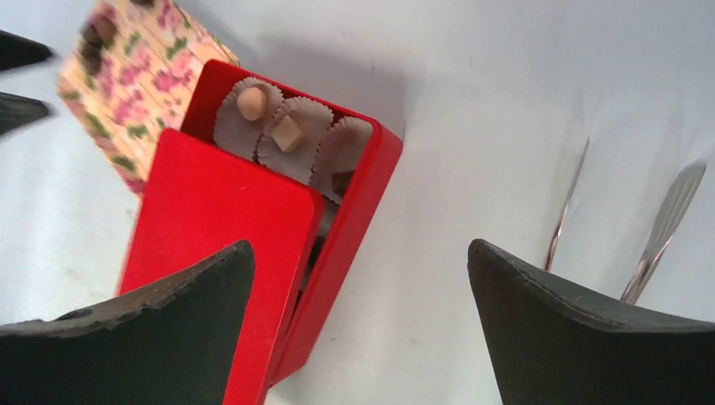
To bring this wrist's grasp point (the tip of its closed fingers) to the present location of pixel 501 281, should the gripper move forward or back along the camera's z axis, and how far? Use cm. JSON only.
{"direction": "back", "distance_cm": 3.8}

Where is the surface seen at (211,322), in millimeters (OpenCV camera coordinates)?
(-45, 36, 108)

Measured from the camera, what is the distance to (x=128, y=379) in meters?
0.071

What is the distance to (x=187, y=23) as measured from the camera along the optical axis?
1.464 feet

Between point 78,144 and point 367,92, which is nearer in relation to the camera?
point 367,92

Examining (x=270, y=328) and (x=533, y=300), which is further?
(x=270, y=328)

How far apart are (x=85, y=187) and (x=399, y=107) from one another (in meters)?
0.466

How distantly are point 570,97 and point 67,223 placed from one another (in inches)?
25.38

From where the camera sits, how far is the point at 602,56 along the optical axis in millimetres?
275

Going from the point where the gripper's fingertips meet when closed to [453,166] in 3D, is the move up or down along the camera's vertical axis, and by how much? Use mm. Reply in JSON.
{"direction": "up", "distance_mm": 49}

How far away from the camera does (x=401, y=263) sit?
32.4 centimetres

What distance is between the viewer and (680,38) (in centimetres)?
25.7

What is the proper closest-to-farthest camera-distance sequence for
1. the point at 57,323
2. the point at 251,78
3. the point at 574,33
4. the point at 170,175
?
the point at 57,323
the point at 574,33
the point at 170,175
the point at 251,78

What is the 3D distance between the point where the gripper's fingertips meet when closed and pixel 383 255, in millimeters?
186

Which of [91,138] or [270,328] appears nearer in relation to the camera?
[270,328]

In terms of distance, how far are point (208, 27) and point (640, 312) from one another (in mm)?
496

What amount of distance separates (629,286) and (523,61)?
0.624 feet

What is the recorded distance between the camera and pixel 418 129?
32.7 centimetres

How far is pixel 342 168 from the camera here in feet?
1.097

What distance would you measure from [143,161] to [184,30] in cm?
17.2

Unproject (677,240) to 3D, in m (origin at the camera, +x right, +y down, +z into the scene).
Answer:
(0.219, 0.026, 0.249)

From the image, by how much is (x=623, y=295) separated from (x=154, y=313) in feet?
0.977

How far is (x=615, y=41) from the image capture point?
27.2 centimetres

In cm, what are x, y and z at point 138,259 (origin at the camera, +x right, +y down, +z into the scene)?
(-21.6, 5.5, 35.1)

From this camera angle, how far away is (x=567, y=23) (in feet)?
0.938

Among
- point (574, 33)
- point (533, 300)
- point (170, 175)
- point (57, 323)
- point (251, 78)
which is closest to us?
point (57, 323)

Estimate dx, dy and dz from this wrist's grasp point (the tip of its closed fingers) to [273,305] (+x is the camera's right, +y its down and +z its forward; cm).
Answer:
(-6.7, 6.2, 13.3)
